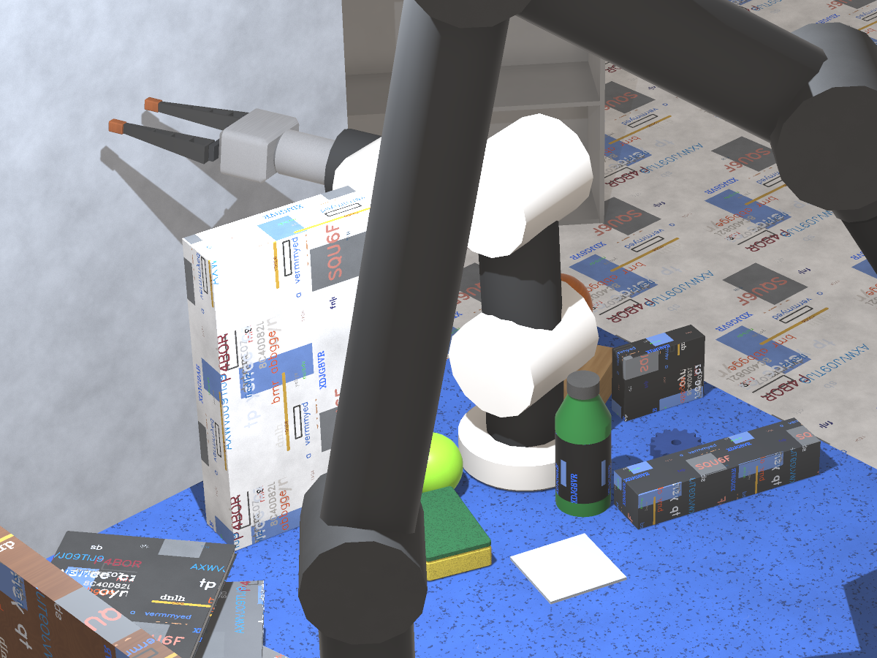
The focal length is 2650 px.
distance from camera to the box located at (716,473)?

about 246 centimetres

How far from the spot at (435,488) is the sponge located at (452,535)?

about 8 centimetres

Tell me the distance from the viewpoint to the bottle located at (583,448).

about 243 centimetres

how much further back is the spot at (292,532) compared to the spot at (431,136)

about 59 centimetres

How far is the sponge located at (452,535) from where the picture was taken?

about 240 centimetres

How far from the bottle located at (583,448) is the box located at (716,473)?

about 13 centimetres

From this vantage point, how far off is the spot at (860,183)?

about 189 centimetres

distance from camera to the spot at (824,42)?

about 192 centimetres

